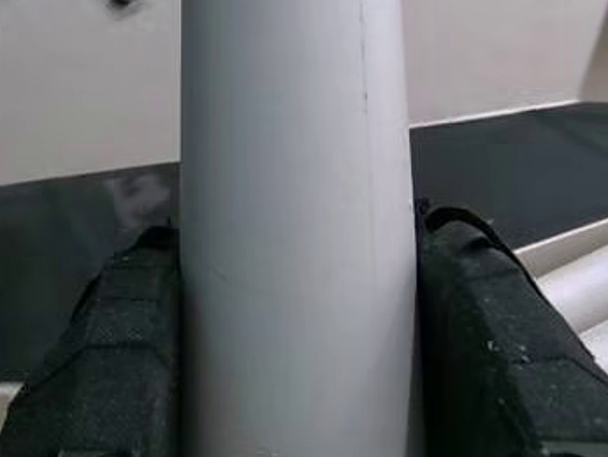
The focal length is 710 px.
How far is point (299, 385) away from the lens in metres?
0.076

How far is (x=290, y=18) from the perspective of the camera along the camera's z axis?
0.079 metres

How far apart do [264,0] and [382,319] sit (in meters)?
0.038

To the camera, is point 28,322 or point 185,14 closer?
point 185,14

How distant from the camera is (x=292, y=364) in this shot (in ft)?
0.248

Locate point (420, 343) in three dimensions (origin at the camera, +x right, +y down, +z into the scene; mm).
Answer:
(13, 13, 84)

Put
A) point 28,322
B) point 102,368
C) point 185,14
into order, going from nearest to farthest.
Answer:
point 102,368, point 185,14, point 28,322

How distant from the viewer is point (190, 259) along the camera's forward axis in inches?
3.25

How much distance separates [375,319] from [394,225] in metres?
0.011

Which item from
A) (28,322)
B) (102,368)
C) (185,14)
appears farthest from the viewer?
(28,322)

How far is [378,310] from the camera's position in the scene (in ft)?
0.259

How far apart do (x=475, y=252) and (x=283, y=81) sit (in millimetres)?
29

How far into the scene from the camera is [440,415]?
79 mm

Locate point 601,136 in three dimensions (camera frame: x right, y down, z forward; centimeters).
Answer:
(23.8, -7.6, 59.9)

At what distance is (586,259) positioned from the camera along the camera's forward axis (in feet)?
1.232

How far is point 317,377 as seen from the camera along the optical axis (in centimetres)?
7.6

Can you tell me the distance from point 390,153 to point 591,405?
33mm

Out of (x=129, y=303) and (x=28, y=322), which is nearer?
(x=129, y=303)

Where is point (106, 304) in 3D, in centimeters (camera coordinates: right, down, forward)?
(-2.1, 0.8, 7.3)

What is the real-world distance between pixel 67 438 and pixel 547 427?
40 millimetres

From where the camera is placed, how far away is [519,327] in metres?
0.071

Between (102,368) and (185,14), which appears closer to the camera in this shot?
(102,368)
